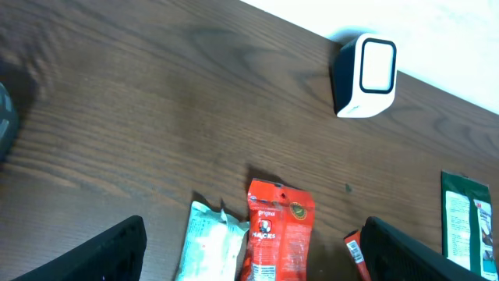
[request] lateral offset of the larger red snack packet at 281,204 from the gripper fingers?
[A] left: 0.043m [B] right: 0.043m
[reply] [B] right: 0.043m
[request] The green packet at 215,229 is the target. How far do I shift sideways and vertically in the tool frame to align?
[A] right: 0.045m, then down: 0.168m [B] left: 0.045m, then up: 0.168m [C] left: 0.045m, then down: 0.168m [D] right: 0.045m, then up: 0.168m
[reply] [C] left: 0.045m, then down: 0.168m
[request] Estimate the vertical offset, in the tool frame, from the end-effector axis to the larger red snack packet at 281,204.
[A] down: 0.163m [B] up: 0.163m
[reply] [A] down: 0.163m
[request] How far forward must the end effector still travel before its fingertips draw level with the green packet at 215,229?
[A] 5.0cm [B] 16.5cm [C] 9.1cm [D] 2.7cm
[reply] [B] 16.5cm
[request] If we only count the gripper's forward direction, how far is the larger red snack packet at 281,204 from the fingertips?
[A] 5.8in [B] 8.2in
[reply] [B] 8.2in
